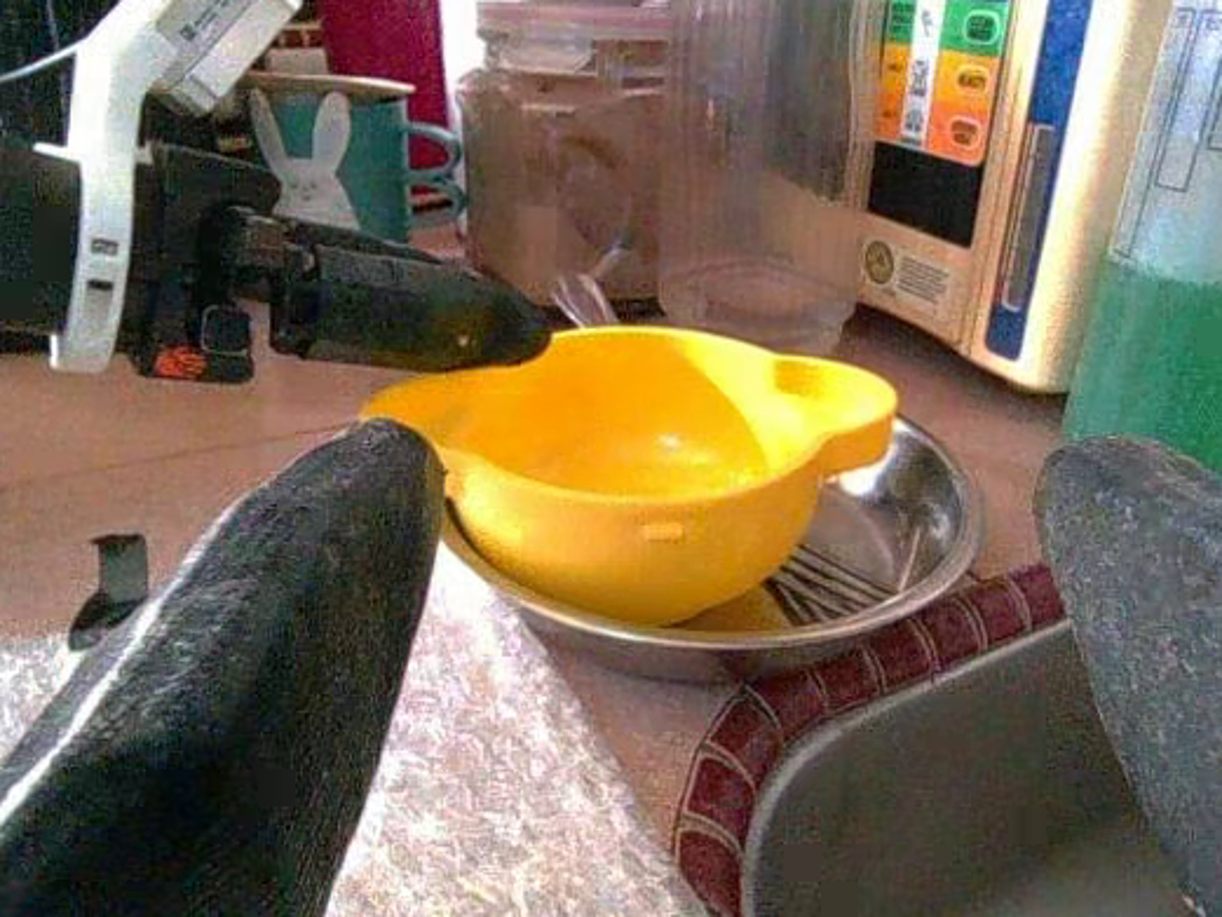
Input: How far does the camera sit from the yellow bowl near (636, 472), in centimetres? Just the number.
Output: 29.7
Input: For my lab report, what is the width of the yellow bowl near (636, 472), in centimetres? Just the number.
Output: 12.0
